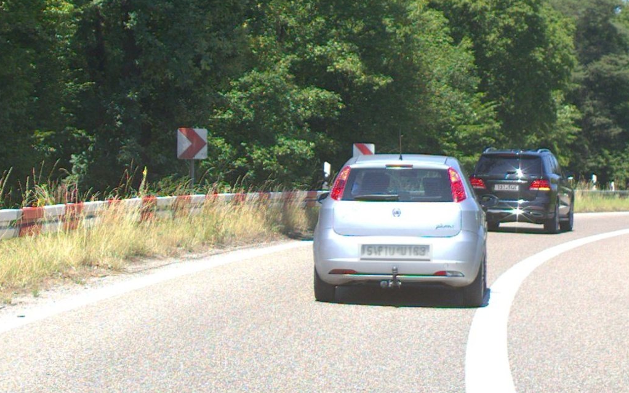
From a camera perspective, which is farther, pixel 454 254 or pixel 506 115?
pixel 506 115

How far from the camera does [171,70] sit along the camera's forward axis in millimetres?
35861

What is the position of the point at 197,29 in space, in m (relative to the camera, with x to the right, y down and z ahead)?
(-1.98, -2.82, 35.70)

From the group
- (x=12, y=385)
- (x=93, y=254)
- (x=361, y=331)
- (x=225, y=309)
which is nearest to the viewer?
(x=12, y=385)

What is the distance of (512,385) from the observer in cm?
1335

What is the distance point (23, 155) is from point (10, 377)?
17730mm

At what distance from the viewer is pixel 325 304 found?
64.2 feet

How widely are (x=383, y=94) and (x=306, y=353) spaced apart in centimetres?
5347

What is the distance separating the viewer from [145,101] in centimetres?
3570

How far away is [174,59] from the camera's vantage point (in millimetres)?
36396

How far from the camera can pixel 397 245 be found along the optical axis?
19323 mm

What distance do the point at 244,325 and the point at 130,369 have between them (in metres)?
3.63

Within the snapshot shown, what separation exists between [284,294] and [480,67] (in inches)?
1951

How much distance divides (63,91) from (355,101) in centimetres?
3697

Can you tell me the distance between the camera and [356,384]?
1311 centimetres

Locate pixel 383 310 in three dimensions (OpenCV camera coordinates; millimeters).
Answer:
(615, 1015, 18965)

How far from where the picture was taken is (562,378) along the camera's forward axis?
45.8 feet

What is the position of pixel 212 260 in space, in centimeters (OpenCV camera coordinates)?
(-126, 78, 2587)

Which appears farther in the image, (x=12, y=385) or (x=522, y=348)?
(x=522, y=348)

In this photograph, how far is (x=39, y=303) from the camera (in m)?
18.2

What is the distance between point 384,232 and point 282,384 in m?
6.63

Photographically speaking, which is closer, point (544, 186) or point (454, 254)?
point (454, 254)

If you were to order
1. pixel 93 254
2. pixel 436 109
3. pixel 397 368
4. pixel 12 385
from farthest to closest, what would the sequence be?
1. pixel 436 109
2. pixel 93 254
3. pixel 397 368
4. pixel 12 385
